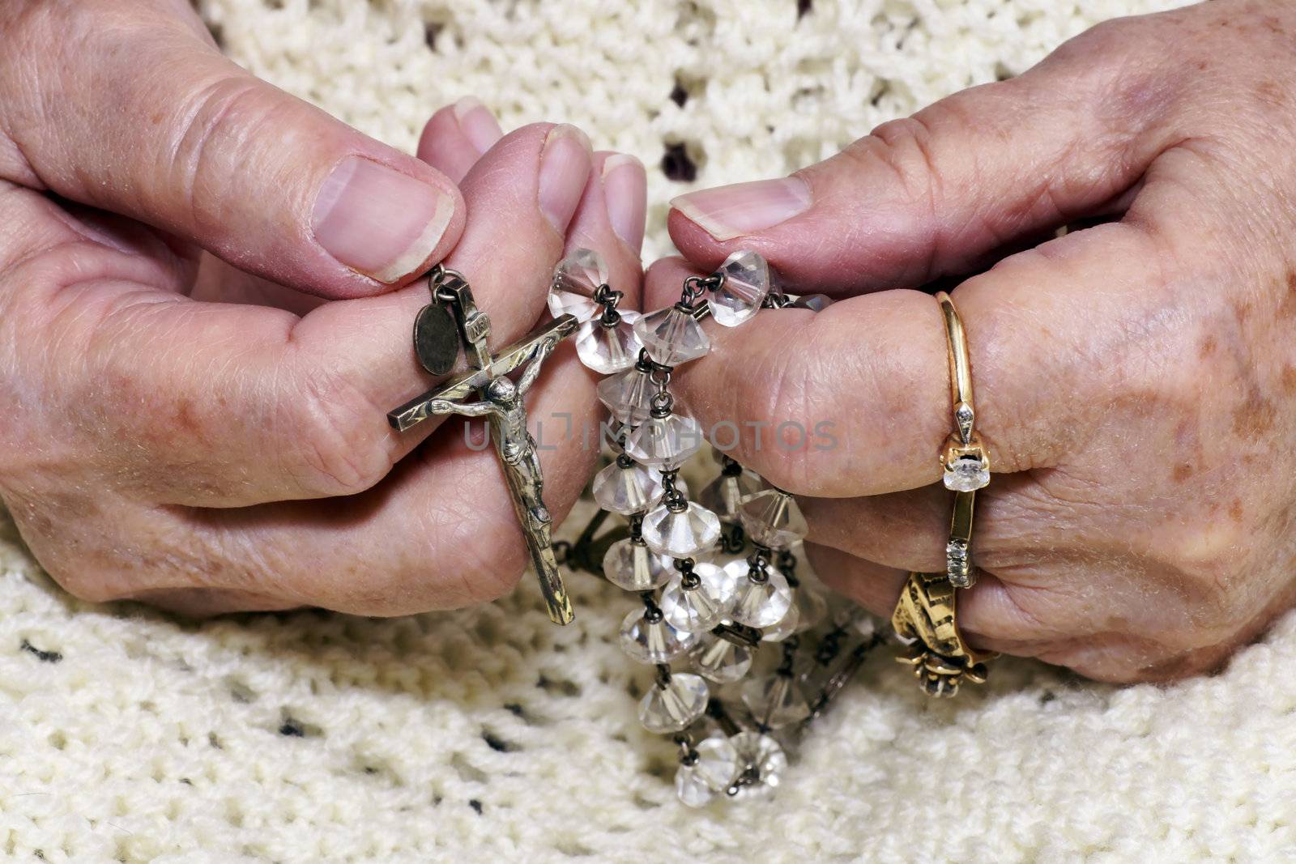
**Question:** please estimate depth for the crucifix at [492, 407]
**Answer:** About 215 mm.

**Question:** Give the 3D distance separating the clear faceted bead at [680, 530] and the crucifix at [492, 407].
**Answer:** Straight line: 29 mm.

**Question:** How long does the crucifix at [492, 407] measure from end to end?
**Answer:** Around 44 mm long.

